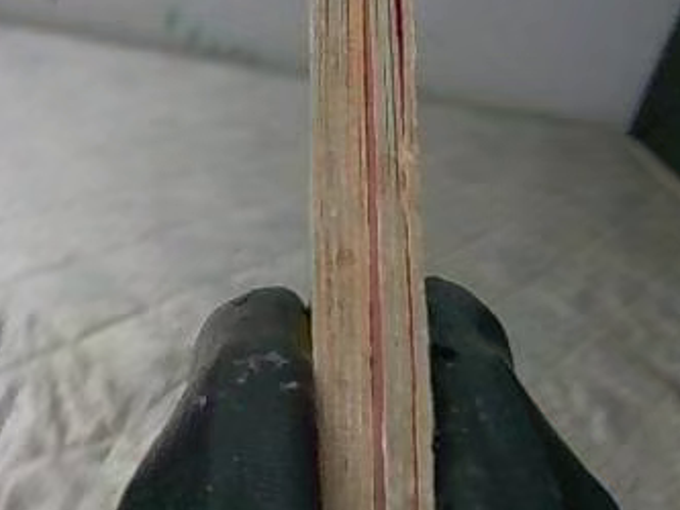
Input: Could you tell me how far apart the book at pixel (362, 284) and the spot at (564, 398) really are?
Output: 76.9 cm
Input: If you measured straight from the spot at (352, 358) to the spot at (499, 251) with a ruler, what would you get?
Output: 97.6 cm
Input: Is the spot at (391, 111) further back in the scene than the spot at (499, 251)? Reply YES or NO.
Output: NO
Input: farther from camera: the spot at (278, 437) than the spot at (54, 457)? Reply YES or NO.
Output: NO
